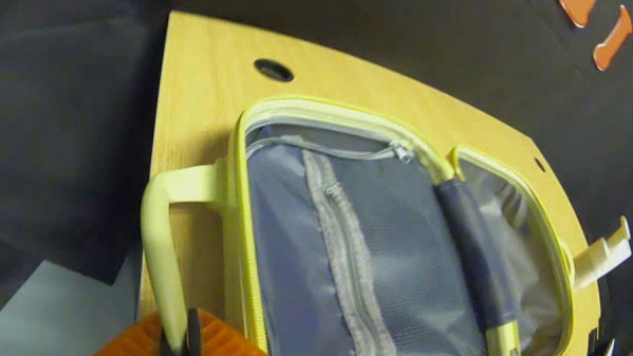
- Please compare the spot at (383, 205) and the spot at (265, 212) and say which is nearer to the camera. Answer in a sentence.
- Of the spot at (383, 205) and the spot at (265, 212), the shallower in depth is the spot at (265, 212).
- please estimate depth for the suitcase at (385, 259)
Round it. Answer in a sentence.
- From where the picture was taken, the suitcase at (385, 259) is about 24 cm away.
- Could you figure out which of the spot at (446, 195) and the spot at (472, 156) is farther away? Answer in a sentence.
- Comparing the spot at (446, 195) with the spot at (472, 156), the object at greater depth is the spot at (472, 156).
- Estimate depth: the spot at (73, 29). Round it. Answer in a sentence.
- Relative to the camera, the spot at (73, 29) sits at a depth of 32 cm.
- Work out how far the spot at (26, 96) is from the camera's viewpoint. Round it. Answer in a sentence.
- The spot at (26, 96) sits 32 cm from the camera.
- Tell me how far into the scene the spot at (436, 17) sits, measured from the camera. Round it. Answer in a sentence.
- The spot at (436, 17) sits 53 cm from the camera.
